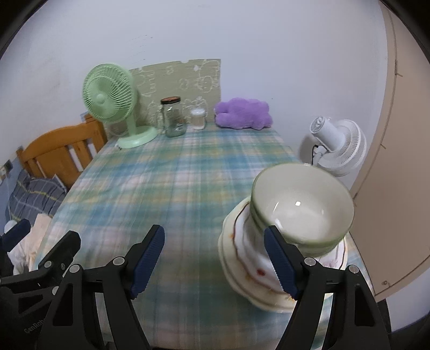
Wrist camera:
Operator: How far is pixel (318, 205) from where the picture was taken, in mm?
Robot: approximately 189mm
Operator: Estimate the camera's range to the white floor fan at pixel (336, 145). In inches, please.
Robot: approximately 22.2in
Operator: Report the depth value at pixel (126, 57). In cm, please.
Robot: approximately 46.0cm
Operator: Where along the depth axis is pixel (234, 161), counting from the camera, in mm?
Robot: approximately 451mm
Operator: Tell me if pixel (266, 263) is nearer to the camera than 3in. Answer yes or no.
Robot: no
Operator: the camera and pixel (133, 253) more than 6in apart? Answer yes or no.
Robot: no
